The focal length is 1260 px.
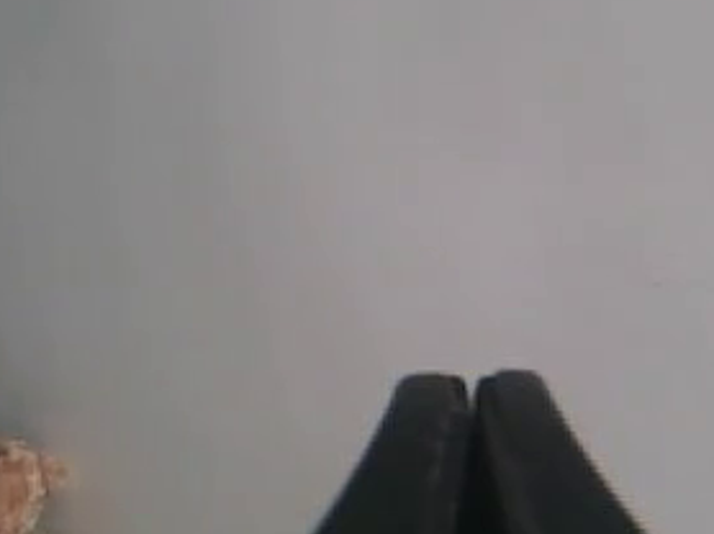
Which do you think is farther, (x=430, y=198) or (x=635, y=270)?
(x=430, y=198)

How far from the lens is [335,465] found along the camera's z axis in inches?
42.04

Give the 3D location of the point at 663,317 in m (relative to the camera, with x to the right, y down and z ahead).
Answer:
(0.203, 0.034, 0.836)

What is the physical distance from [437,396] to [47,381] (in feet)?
4.10

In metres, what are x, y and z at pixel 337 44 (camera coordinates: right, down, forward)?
(-0.016, -0.175, 0.990)

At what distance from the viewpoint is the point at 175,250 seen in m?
1.16

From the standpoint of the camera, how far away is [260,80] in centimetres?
105.5

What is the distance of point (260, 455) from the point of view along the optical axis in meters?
1.13

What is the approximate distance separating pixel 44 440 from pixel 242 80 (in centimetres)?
47.3

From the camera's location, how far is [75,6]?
1.20 m

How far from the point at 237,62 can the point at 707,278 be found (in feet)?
1.50

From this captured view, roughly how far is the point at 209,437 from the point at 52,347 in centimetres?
22.8

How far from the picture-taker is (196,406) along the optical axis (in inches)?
46.19

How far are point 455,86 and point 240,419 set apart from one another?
38.4 cm

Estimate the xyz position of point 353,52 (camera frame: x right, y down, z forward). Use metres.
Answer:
(-0.004, -0.167, 0.981)

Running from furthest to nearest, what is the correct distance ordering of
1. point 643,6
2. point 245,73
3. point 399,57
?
1. point 245,73
2. point 399,57
3. point 643,6

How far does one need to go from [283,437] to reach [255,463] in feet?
0.15

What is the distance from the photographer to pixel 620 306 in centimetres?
85.7

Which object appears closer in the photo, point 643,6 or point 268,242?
point 643,6

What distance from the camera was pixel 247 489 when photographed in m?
1.15

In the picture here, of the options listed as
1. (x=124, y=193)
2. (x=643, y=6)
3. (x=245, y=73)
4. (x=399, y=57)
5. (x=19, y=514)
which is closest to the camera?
(x=643, y=6)

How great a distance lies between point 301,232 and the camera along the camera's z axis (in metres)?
1.05

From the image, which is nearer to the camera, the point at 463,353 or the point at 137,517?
the point at 463,353
